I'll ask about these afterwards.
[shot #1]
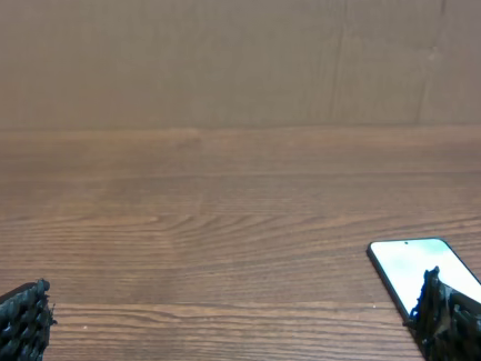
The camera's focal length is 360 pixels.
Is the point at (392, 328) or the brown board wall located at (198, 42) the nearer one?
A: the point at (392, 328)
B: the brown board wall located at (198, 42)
A: the point at (392, 328)
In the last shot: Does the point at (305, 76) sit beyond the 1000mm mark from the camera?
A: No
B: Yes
A: No
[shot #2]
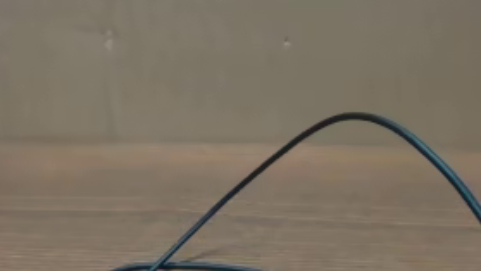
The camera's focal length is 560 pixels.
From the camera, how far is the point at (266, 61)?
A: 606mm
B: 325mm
A: 606mm
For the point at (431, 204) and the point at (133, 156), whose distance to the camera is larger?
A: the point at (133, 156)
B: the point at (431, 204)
A: the point at (133, 156)
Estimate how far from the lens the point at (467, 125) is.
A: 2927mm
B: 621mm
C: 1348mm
B: 621mm
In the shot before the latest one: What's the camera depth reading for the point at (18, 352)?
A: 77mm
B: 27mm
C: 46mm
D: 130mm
A: 77mm
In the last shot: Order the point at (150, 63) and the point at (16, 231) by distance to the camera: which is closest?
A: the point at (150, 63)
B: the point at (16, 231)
B: the point at (16, 231)
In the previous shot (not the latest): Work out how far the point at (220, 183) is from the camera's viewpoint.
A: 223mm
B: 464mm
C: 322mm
B: 464mm
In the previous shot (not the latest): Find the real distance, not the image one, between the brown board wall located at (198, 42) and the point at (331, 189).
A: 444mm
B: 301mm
B: 301mm
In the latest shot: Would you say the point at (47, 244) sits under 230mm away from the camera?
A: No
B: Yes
A: No
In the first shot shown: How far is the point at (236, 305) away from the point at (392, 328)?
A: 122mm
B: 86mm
A: 122mm
